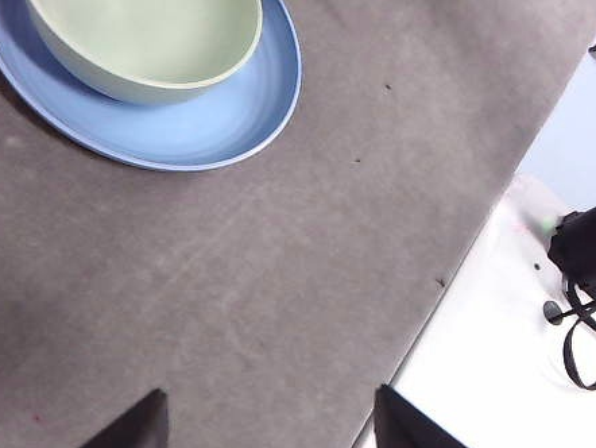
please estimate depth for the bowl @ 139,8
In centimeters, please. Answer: 41.0 cm from the camera.
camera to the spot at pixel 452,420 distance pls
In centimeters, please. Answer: Around 40.2 cm.
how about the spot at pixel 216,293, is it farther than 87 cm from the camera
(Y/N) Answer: N.
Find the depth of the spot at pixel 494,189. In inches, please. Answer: 20.0 in, roughly.
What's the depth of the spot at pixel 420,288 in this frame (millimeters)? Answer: It's about 433 mm away.
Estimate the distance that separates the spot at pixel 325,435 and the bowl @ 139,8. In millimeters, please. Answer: Straight line: 297 mm.
